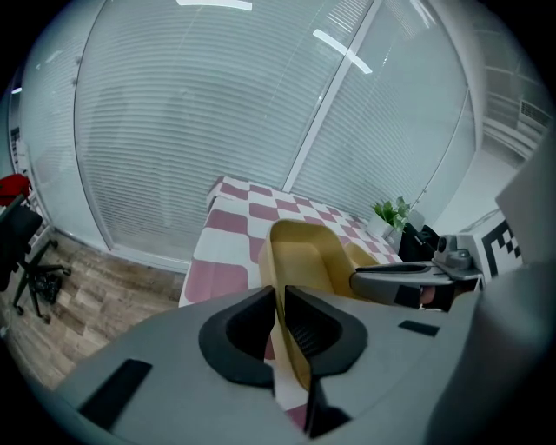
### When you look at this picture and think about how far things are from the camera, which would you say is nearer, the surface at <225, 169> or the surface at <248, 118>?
surface at <248, 118>

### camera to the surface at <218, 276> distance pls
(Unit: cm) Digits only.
16.8

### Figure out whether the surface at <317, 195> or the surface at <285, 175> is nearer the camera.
surface at <285, 175>

